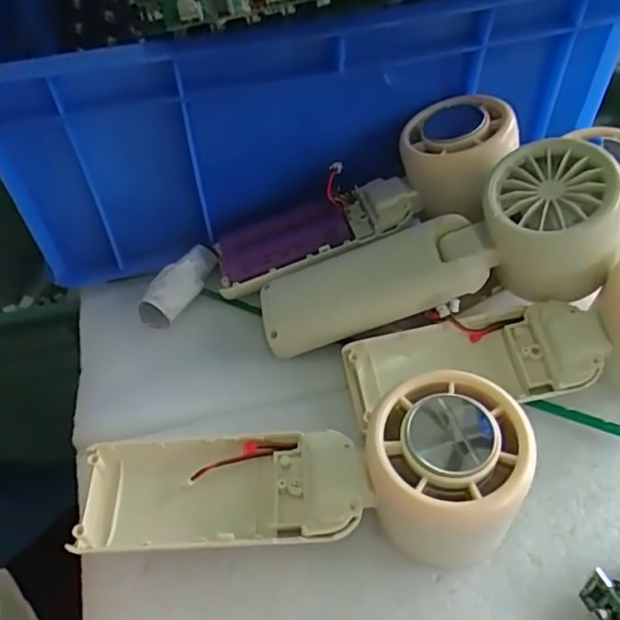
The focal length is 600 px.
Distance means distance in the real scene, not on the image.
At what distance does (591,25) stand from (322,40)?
14.1 centimetres

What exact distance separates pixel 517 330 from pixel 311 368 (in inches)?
3.77

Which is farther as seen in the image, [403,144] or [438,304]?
[403,144]

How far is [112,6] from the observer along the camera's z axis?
38.5cm

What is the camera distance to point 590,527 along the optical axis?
0.236 metres

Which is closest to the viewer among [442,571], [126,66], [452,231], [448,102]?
[442,571]

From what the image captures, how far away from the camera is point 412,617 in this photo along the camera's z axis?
0.213m

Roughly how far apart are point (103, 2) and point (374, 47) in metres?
0.224

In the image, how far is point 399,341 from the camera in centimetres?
27.2

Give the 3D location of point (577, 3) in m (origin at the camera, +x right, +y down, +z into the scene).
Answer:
(0.126, -0.144, 0.281)

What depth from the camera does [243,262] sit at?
0.306 m

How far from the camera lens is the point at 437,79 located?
29.1 cm

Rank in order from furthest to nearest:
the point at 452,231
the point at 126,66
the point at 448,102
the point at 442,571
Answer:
the point at 448,102
the point at 452,231
the point at 126,66
the point at 442,571

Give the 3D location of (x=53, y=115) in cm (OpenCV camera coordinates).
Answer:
(-11.0, -8.3, 25.6)

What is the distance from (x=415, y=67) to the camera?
28.4 centimetres

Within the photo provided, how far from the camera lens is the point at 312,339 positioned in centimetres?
28.0

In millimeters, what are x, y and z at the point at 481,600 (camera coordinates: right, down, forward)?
(62, 105, 217)

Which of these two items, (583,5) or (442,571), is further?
(583,5)

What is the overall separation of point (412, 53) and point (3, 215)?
1054 millimetres

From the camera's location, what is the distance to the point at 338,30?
0.250 m

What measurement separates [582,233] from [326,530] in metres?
0.149

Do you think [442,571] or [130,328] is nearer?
[442,571]

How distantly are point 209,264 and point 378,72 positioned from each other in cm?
13.0
